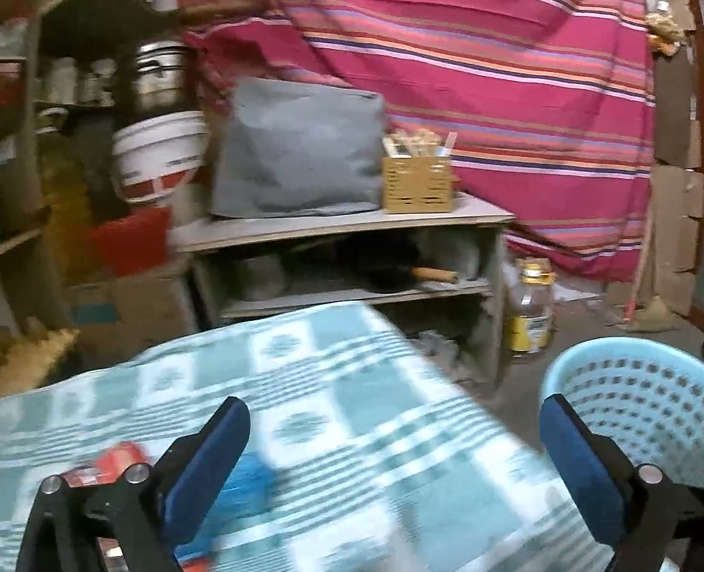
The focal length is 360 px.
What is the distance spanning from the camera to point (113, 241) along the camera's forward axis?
691mm

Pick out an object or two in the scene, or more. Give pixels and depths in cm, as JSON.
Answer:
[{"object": "basket", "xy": [652, 395], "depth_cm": 31.0}, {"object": "blue bag", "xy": [246, 481], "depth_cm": 21.7}]

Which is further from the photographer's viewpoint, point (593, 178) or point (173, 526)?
point (593, 178)

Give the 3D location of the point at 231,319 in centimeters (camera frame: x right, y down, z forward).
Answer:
(-31.2, 8.4, 87.8)

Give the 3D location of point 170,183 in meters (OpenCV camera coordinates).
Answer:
(-0.508, -0.283, 0.864)

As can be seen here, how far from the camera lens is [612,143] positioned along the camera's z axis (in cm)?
103.3

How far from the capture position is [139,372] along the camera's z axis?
40.1 cm

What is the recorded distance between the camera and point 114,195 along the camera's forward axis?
2.857 ft

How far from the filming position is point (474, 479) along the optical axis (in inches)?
9.05

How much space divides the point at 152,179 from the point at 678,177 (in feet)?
6.69

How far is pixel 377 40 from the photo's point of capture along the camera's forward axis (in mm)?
891

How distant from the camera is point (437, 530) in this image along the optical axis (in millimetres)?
196

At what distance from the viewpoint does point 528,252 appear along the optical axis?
122.5 centimetres

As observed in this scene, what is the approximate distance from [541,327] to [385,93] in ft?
2.95

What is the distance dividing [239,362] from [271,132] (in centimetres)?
58.0

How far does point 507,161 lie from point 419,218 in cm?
53.6

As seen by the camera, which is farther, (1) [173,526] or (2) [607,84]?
(2) [607,84]

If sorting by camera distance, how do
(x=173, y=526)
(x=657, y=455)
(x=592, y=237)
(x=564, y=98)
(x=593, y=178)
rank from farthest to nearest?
1. (x=592, y=237)
2. (x=593, y=178)
3. (x=564, y=98)
4. (x=657, y=455)
5. (x=173, y=526)
